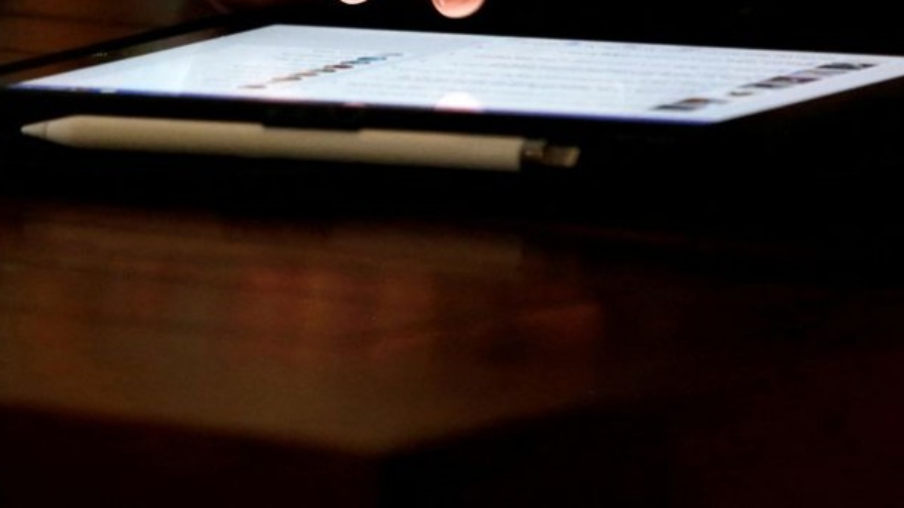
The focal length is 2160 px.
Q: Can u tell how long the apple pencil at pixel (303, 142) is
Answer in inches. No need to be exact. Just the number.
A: 6
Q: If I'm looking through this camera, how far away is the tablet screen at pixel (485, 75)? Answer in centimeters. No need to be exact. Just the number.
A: 61
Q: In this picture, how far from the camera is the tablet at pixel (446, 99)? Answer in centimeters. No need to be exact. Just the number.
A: 58
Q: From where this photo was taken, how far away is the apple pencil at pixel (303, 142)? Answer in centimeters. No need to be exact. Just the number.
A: 58
